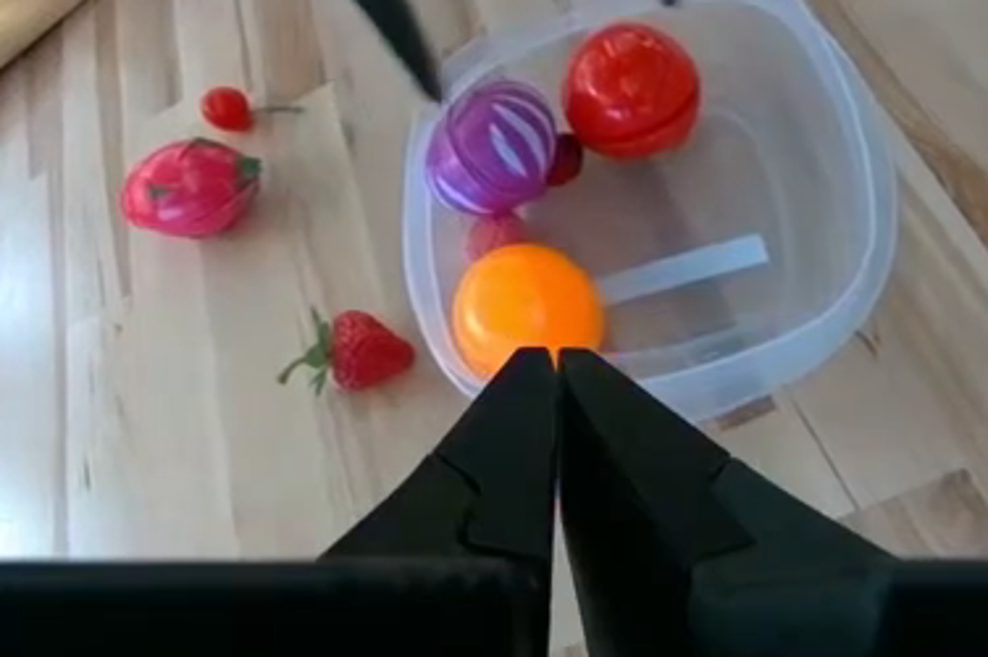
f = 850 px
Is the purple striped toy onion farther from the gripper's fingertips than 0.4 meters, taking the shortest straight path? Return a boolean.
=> False
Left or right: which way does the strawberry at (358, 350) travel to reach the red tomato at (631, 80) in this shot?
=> Right.
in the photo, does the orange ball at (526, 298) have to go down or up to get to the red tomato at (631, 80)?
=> Up.
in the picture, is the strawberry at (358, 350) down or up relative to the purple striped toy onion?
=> Down.
